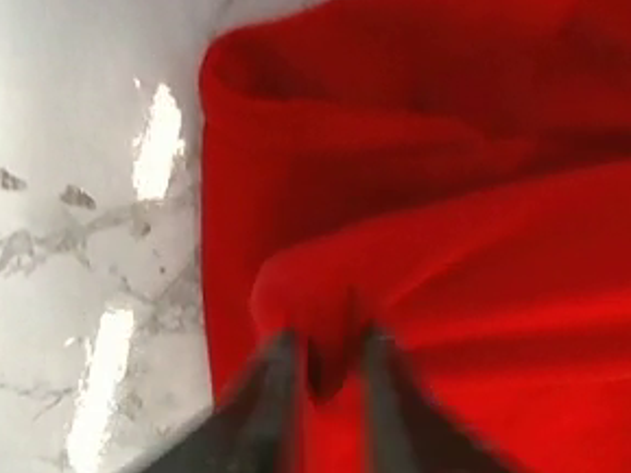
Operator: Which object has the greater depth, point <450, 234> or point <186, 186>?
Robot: point <186, 186>
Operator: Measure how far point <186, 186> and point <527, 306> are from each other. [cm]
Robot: 9.0 centimeters
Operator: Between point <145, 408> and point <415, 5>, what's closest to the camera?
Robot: point <415, 5>
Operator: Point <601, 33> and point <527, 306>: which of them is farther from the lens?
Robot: point <601, 33>
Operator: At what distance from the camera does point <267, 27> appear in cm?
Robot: 19.2 centimeters
